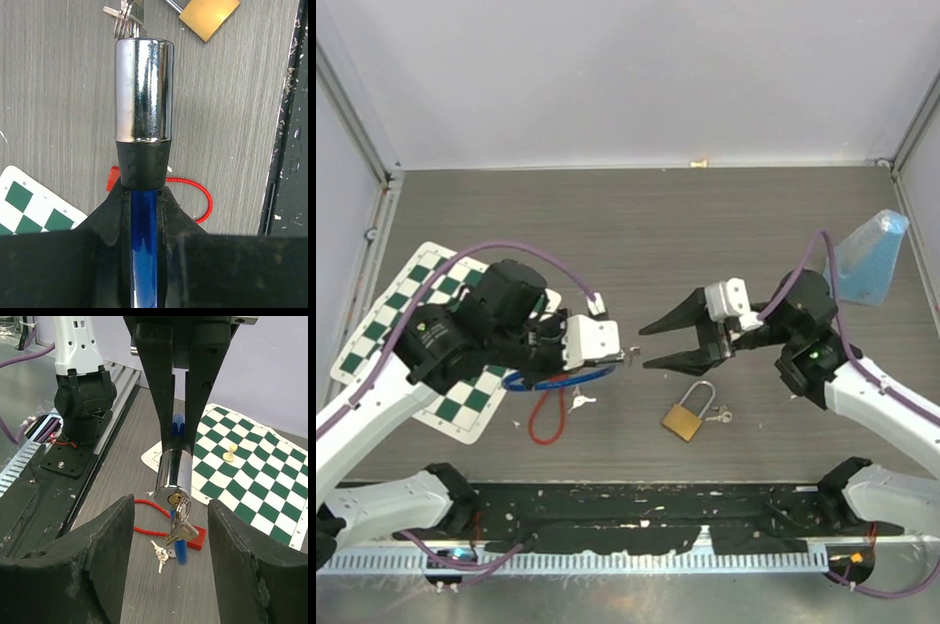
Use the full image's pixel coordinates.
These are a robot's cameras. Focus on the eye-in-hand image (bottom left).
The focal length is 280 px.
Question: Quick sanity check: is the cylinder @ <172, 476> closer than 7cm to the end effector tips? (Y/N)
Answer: Y

